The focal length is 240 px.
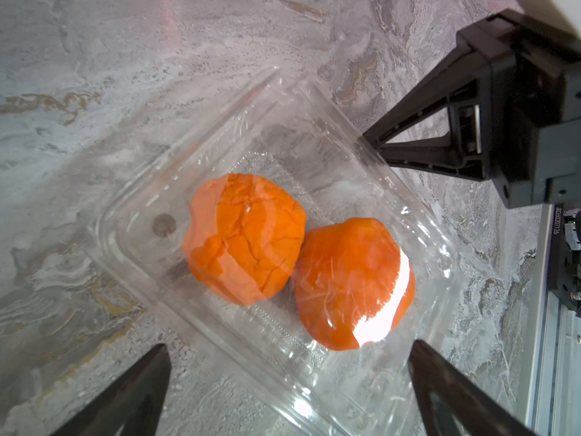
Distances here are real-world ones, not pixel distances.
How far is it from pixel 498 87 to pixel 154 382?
7.81 inches

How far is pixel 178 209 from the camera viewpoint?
16.2 cm

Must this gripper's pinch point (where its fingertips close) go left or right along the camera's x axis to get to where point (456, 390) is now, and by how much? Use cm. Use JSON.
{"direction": "right", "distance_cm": 4.8}

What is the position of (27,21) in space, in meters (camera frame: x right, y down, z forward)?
(-0.159, -0.112, 0.146)

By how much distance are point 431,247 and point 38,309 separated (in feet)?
0.984

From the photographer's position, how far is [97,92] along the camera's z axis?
0.155 meters

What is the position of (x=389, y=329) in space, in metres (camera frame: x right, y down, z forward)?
(0.059, 0.062, 0.147)

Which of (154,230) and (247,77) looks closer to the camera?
(154,230)

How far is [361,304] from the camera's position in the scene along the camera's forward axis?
0.138 meters

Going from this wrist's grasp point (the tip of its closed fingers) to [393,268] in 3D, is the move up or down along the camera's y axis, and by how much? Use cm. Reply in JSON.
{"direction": "up", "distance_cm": 2.1}

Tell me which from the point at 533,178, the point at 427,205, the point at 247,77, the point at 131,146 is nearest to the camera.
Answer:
the point at 533,178

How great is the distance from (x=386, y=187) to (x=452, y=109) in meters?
0.100

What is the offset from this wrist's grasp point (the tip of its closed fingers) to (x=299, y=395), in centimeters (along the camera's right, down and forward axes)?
(0.6, 6.6, 7.6)

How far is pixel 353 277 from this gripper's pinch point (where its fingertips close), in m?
0.057

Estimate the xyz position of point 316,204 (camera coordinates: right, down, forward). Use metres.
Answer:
(0.022, -0.011, 0.205)

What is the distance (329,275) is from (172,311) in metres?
0.098

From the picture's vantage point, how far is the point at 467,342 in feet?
0.802

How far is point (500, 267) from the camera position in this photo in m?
0.287

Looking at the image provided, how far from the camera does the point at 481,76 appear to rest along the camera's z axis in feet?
0.409

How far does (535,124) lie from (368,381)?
7.42 inches

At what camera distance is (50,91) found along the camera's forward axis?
0.476 ft

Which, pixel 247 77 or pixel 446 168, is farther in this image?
pixel 247 77

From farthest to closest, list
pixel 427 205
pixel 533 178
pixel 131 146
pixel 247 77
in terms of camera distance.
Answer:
pixel 427 205 > pixel 247 77 > pixel 131 146 > pixel 533 178

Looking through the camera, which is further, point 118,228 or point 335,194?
point 335,194

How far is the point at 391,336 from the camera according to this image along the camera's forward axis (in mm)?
210

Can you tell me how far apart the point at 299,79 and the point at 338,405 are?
0.251 m

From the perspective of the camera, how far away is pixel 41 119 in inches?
5.55
